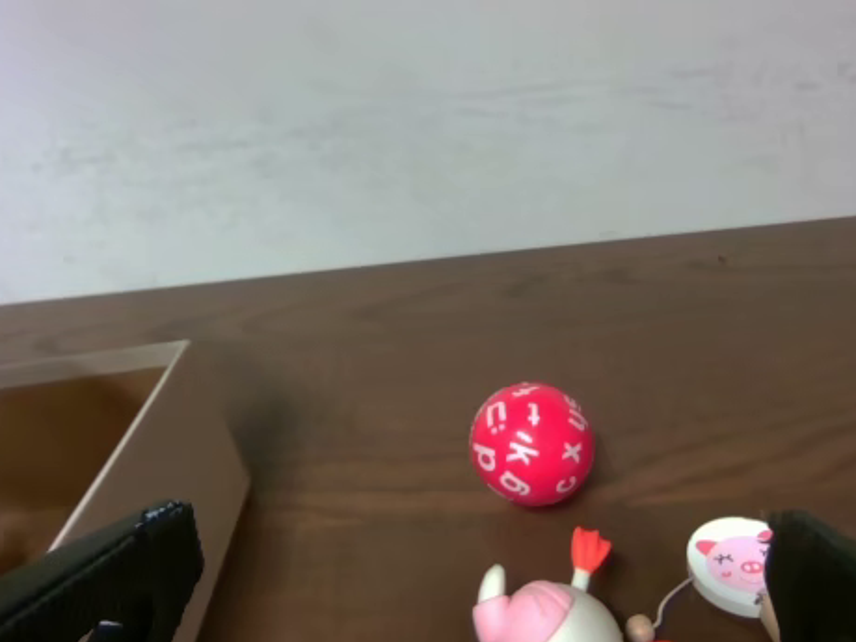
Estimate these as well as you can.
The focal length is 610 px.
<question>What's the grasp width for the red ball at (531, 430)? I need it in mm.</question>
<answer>Maybe 59 mm.</answer>
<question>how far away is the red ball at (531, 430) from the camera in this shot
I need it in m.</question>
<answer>0.284 m from the camera.</answer>
